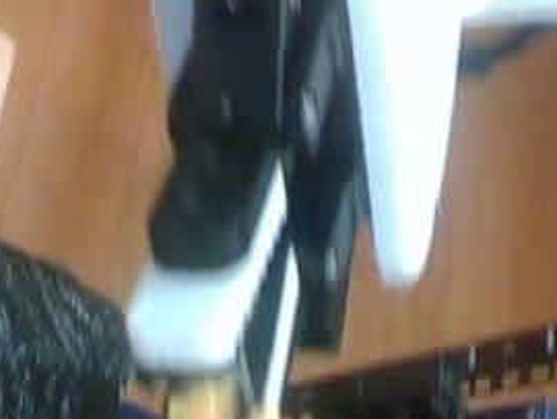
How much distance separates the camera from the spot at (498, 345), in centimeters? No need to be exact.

64

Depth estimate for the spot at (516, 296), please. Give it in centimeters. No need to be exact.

259

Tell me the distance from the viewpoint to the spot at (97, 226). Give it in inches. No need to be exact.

75

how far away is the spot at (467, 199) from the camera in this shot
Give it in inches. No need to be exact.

100

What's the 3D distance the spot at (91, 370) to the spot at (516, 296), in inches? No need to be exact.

79

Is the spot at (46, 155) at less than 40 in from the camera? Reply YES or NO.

NO.

